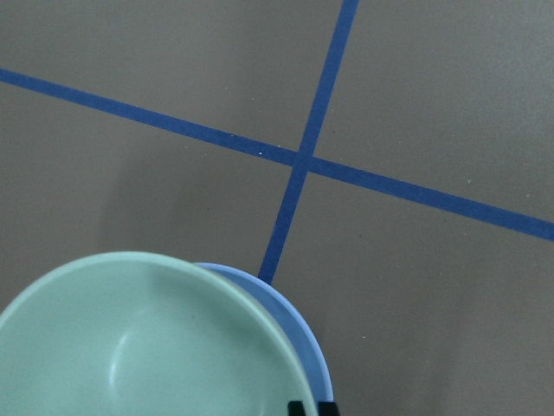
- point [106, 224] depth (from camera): 28 centimeters
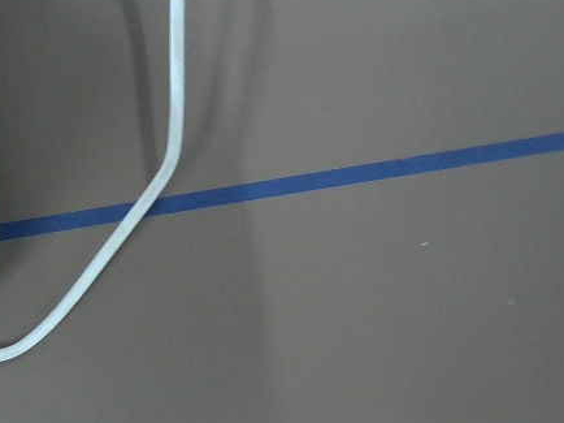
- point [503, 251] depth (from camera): 35 centimeters
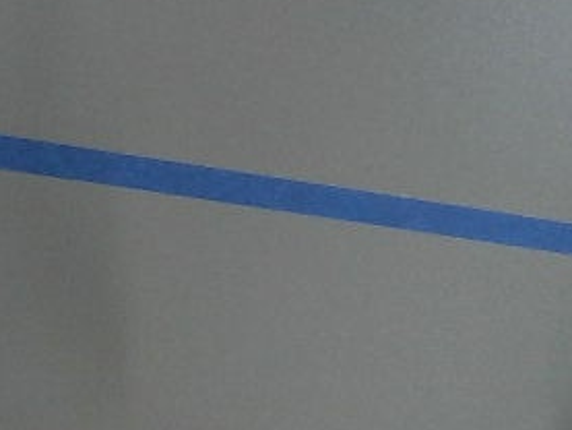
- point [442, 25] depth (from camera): 31 centimeters
